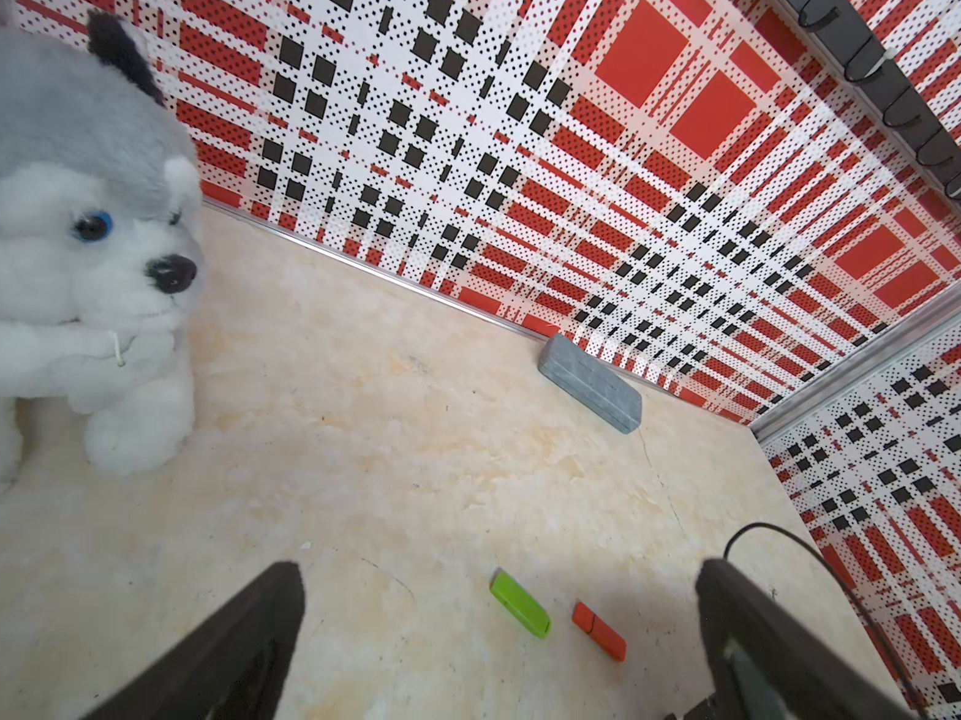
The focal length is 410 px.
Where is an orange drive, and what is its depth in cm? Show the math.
Location: (599, 629)
Edge pixels: (574, 610), (625, 655)
Apparent size = sqrt((625 - 574)**2 + (655 - 610)**2) = 68 px
Actual size ~ 5.8 cm
Distance from the camera = focal length * actual size / apparent size = 410 * 5.8 / 68 = 35.0 cm
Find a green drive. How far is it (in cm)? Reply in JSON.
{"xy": [519, 604], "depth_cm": 34.5}
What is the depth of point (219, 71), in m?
0.406
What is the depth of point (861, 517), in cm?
71.6
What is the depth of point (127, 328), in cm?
19.6
